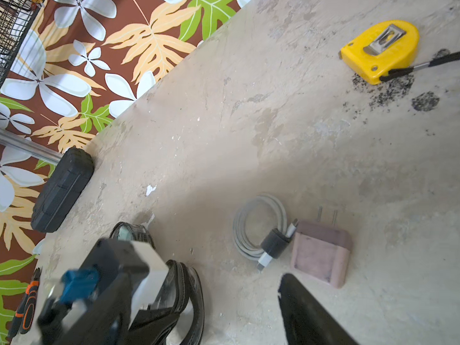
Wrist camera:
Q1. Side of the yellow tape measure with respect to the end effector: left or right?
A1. right

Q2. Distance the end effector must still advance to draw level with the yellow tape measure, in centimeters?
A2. 18.1 centimeters

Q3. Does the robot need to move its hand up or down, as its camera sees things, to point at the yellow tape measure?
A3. up

